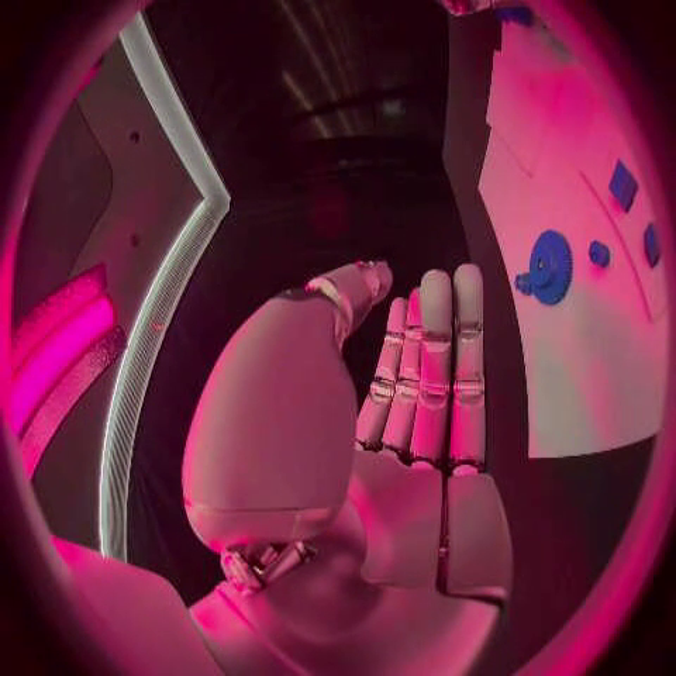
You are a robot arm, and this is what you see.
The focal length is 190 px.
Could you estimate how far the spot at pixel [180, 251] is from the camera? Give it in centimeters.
104.8 centimetres
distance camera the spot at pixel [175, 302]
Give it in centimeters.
99.8 centimetres
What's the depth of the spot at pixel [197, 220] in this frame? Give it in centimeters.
114.4 centimetres
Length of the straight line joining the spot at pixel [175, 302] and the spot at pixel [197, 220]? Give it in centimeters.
56.1 centimetres
